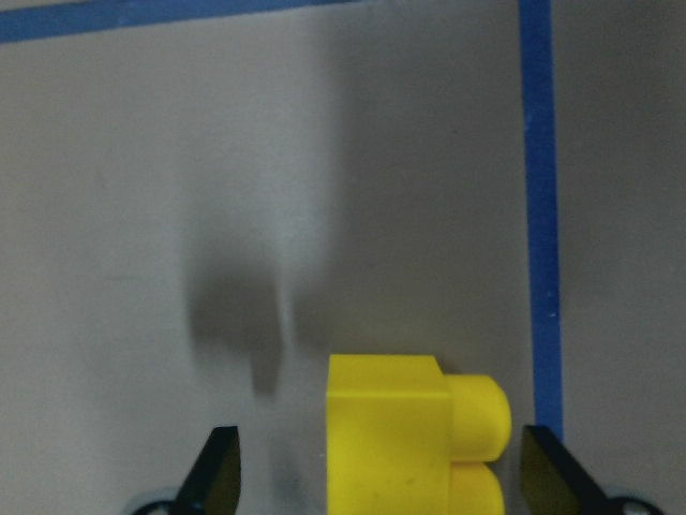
Let me know the depth of the surface at column 390, row 168. (in metres)
0.165
How far away from the viewer does the surface at column 213, row 496 sit in metres?
0.119
Distance from camera to the surface at column 666, row 99: does it exceed 0.2 meters? True or false?
False.
Distance of the surface at column 184, row 325 relative to the surface at column 120, row 30 in metres?
0.099
Say how far the surface at column 666, row 99 is from the surface at column 213, row 496. (in metres)
0.178
